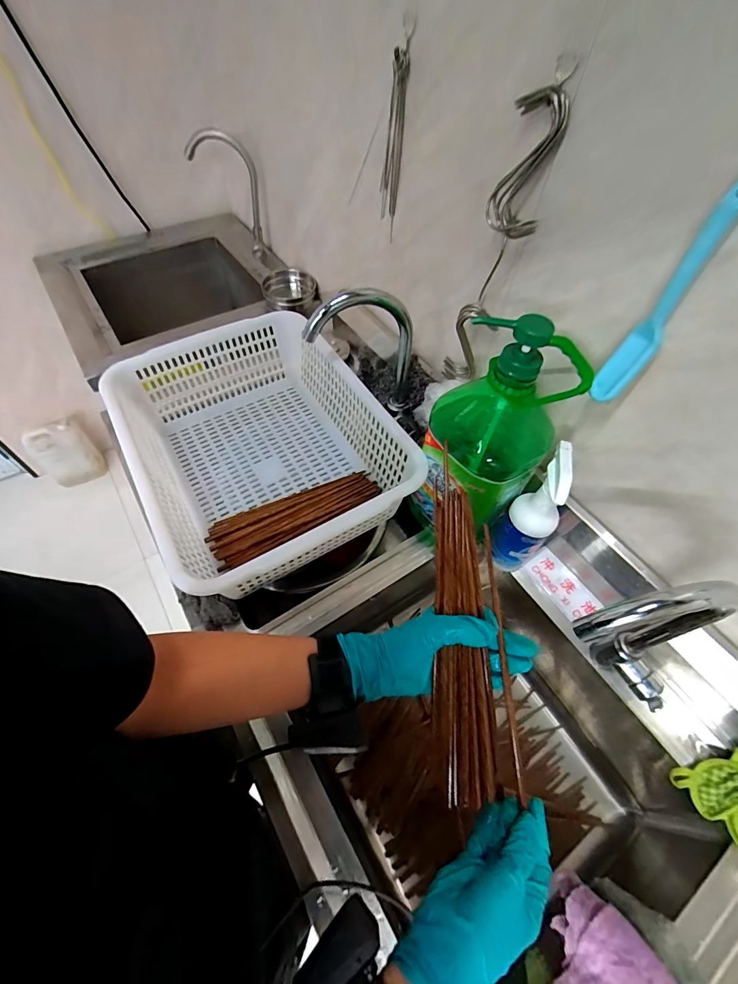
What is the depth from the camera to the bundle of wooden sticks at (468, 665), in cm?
39.6
